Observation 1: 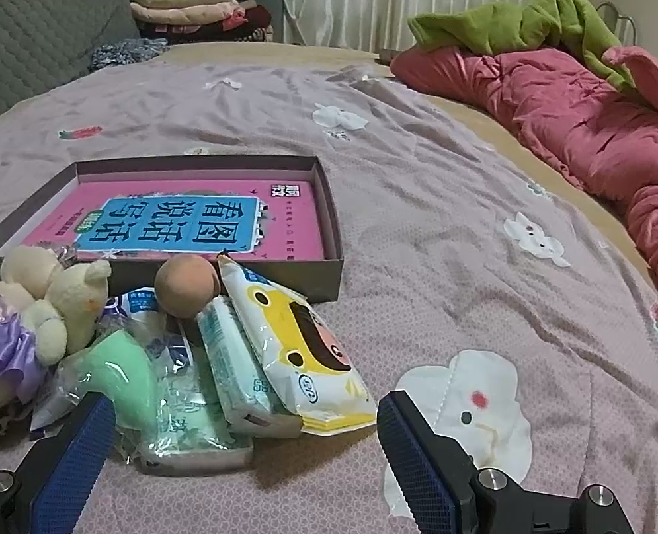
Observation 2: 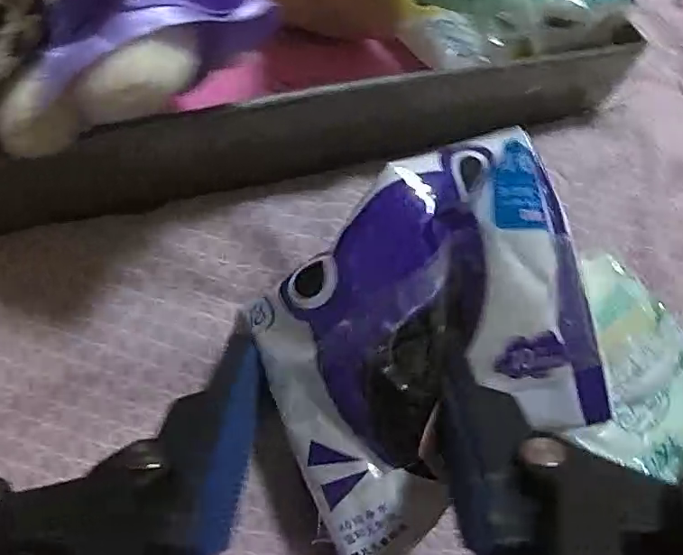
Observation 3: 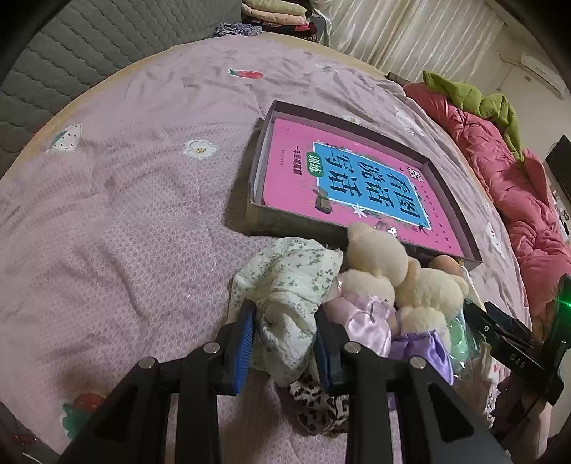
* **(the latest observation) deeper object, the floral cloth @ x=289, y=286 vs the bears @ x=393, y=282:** the bears
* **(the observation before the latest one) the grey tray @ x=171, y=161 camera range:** 12 centimeters
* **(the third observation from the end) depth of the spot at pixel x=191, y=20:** 159 centimeters
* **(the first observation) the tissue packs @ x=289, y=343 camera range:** 20 centimeters
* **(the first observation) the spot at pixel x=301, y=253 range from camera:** 33 centimeters
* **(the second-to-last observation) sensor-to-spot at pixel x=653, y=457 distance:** 12 centimeters
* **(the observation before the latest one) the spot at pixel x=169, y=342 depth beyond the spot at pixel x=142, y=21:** 4 centimeters
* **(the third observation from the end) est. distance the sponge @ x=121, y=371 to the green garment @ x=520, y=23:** 119 centimeters
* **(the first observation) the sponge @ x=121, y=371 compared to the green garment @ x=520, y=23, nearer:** the sponge
